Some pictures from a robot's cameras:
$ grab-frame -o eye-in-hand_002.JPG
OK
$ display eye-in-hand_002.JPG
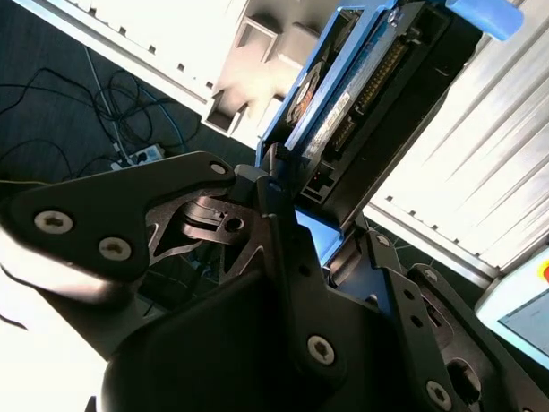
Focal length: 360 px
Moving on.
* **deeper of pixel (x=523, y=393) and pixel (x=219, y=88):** Pixel (x=219, y=88).
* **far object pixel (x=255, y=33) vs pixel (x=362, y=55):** Pixel (x=255, y=33).
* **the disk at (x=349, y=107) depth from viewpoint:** 0.122 m.
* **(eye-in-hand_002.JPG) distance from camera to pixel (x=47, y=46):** 1.176 m.
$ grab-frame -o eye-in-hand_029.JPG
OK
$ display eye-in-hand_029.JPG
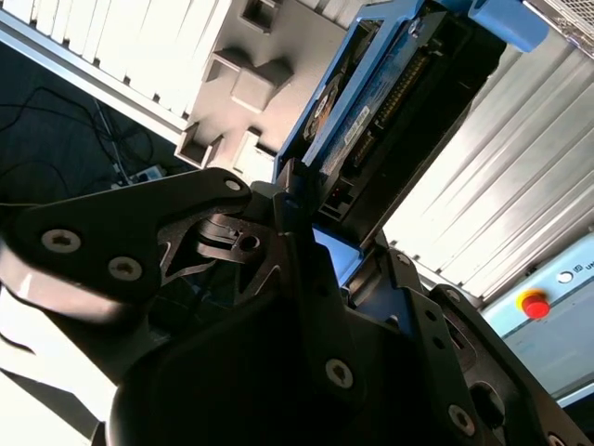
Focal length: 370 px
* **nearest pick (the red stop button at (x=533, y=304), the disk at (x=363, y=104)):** The disk.
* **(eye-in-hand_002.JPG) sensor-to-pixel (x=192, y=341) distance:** 0.063 m.
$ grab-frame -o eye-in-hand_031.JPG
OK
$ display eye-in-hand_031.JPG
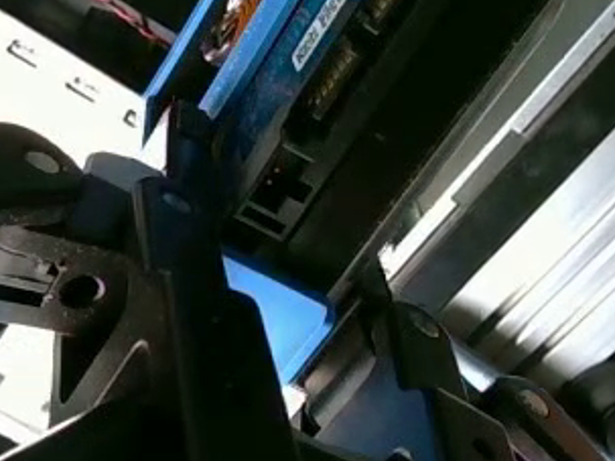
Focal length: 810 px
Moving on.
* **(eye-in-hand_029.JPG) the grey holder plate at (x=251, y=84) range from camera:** 0.283 m.
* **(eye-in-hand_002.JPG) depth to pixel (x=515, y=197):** 0.457 m.
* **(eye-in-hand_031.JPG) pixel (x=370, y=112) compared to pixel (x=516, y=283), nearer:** Pixel (x=370, y=112).
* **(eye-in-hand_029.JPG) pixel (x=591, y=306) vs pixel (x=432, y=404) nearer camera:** Pixel (x=432, y=404).
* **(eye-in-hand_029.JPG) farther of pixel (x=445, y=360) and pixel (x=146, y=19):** Pixel (x=146, y=19).
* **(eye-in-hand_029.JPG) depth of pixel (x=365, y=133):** 0.121 m.
